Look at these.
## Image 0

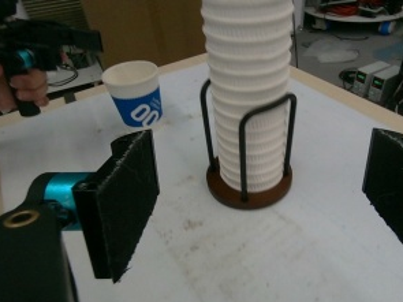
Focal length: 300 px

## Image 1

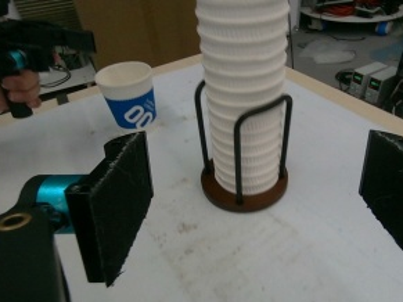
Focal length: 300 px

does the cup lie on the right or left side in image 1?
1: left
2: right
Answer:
1
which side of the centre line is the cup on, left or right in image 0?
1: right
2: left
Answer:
2
